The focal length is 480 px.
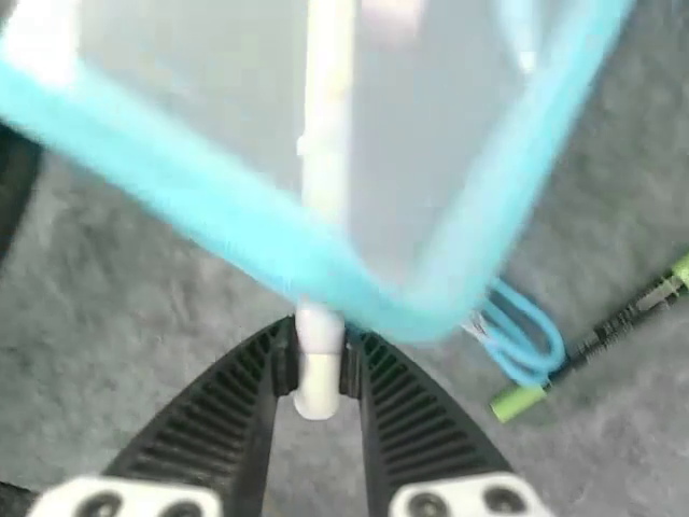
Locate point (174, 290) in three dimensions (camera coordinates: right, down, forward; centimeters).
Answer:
(-8.0, 1.4, 21.6)

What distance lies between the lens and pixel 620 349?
0.228 metres

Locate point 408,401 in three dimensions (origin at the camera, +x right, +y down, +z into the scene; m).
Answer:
(0.011, 0.030, 0.102)

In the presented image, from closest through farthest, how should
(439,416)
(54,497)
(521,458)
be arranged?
(54,497) < (439,416) < (521,458)

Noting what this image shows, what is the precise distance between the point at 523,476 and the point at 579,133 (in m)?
0.172

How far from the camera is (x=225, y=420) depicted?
0.093 metres

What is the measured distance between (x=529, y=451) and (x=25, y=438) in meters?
0.253

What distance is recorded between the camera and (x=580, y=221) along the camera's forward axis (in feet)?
0.684

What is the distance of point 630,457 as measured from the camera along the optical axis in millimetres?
247

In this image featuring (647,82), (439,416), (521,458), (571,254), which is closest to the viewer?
(439,416)

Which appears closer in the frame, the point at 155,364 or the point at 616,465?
the point at 155,364

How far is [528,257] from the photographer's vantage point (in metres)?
0.214

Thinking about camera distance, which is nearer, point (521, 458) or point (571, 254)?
point (571, 254)

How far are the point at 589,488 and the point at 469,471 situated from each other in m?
0.216

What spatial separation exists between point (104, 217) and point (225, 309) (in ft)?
0.208

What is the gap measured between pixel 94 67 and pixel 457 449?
0.118 m

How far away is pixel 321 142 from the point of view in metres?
0.160

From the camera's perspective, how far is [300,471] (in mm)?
250

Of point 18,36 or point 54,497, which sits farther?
point 18,36

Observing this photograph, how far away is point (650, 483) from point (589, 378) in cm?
7.6

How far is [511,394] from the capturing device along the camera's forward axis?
0.234 metres

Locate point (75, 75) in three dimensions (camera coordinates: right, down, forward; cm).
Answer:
(-6.5, -4.3, 11.3)

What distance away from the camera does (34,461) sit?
0.809 feet
